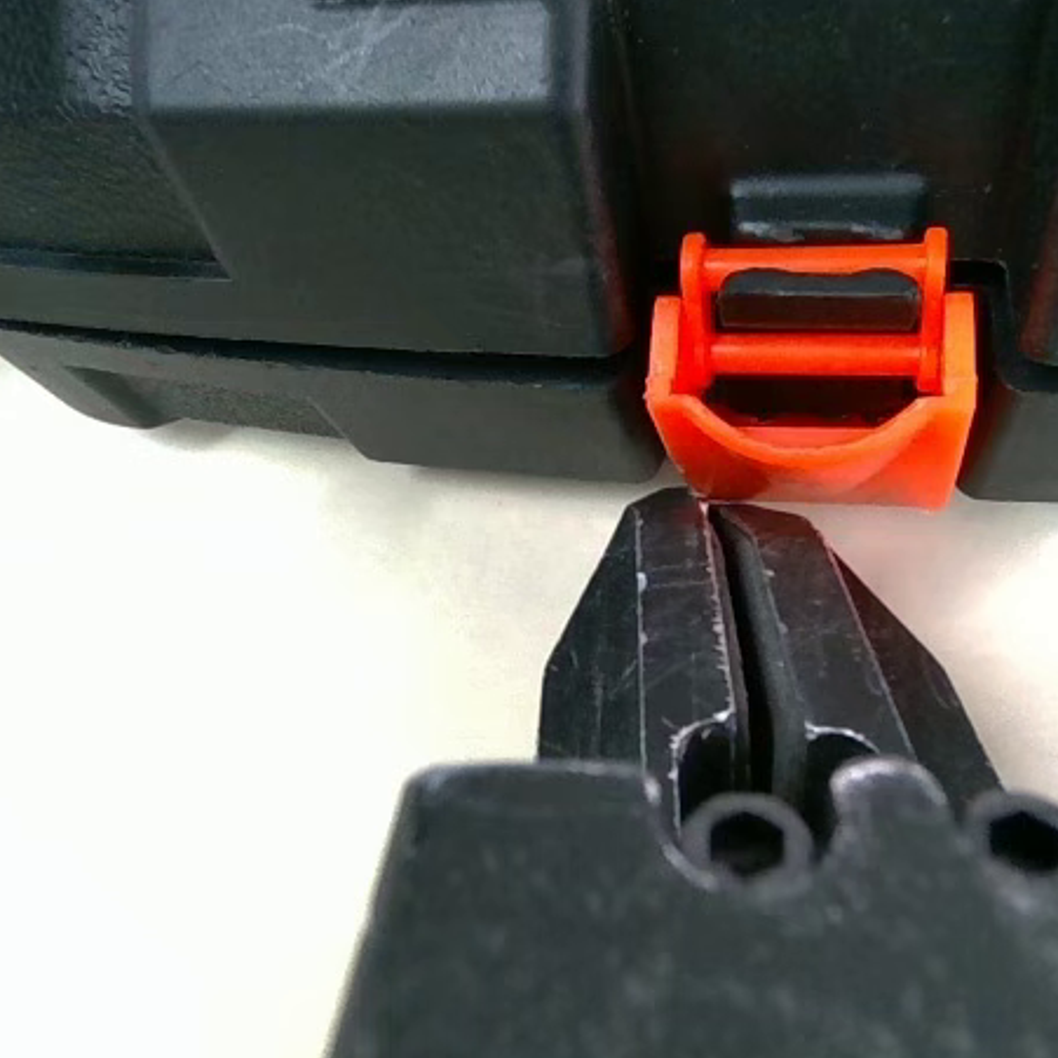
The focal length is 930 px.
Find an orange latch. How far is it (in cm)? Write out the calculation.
Pixel: (901, 460)
Edge pixels: (650, 368), (974, 368)
Apparent size = 974 - 650 = 324 px
Actual size ≈ 2.6 cm
Depth = focal length * actual size / apparent size = 930 * 2.6 / 324 = 7.5 cm
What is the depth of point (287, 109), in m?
0.06
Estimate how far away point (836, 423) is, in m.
0.08
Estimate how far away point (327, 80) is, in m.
0.06
